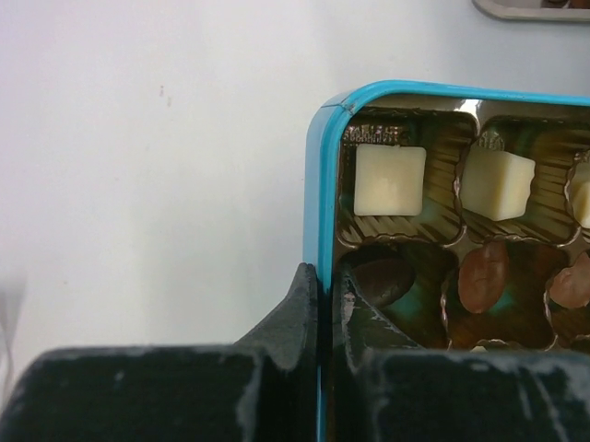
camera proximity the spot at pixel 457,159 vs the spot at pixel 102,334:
the spot at pixel 457,159
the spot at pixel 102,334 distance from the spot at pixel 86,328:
1.5 cm
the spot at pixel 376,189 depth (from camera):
14.4 cm
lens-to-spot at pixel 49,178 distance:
37.8 cm
